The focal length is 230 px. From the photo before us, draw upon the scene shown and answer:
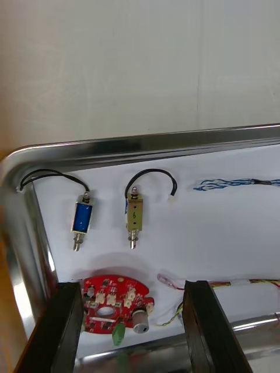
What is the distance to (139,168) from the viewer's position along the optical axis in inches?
8.04

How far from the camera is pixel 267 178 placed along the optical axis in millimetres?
227

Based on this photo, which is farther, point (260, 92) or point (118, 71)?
point (260, 92)

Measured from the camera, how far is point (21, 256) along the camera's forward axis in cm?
19.1

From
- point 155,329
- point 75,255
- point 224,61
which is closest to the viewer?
point 224,61

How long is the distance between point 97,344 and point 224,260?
0.555 feet

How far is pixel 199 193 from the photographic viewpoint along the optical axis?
0.721 ft

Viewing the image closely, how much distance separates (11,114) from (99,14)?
10.1cm

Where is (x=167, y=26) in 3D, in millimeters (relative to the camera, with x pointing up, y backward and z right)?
(122, -178, 26)

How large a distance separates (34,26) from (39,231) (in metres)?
0.163

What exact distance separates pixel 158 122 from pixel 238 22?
0.103 metres

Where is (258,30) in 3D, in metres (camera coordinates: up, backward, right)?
(0.126, -0.190, 0.104)

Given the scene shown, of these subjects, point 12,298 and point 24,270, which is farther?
point 12,298

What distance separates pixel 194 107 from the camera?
19.9 cm

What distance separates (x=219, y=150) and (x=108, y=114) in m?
0.105

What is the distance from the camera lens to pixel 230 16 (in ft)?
0.602

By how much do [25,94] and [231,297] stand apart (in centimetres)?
29.7

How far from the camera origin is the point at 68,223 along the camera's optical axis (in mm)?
209

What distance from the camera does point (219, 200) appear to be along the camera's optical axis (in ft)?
0.739

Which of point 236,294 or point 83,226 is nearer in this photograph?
point 83,226

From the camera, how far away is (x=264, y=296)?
0.270 meters

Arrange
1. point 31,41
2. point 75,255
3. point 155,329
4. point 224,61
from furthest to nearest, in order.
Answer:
point 155,329 → point 75,255 → point 224,61 → point 31,41

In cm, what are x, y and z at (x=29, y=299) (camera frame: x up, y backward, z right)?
(-10.4, -19.7, -9.1)
